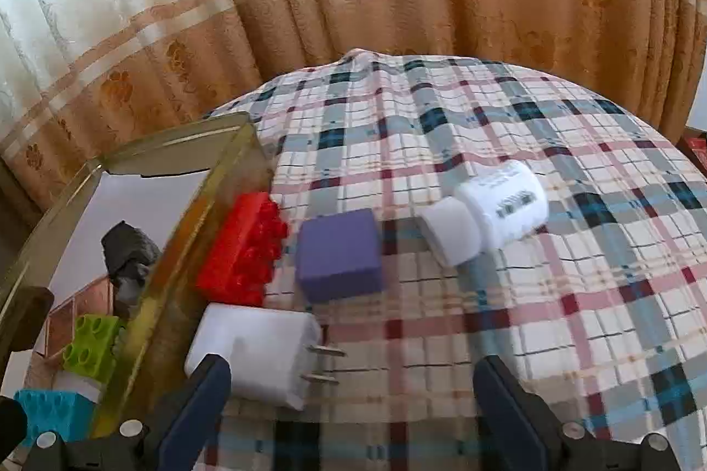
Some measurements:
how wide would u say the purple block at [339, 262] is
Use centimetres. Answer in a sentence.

A gripper closing on the purple block at [339, 262] needs an opening of about 3.9 cm.

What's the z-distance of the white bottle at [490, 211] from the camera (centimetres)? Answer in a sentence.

The z-distance from the camera to the white bottle at [490, 211] is 13.2 cm.

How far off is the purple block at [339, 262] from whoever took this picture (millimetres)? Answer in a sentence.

The distance from the camera to the purple block at [339, 262] is 150 mm.

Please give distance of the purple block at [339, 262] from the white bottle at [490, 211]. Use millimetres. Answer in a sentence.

The segment joining the purple block at [339, 262] and the white bottle at [490, 211] has a length of 70 mm.

